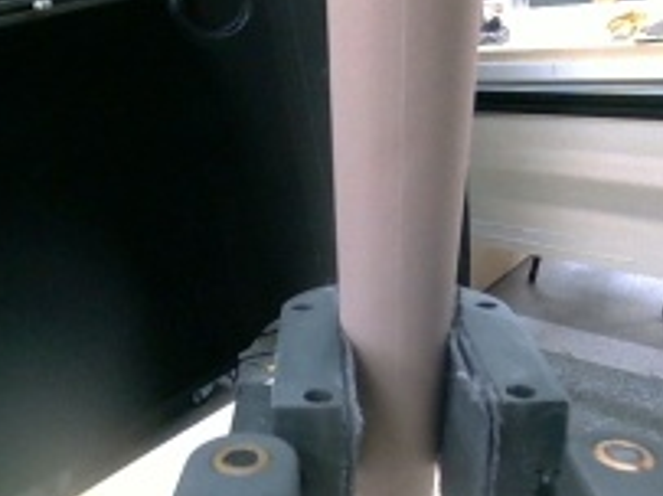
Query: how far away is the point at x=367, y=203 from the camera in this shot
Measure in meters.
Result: approx. 0.08 meters
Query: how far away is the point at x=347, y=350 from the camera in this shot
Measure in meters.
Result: approx. 0.09 meters
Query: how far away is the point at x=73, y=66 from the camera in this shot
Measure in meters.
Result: approx. 1.38 meters
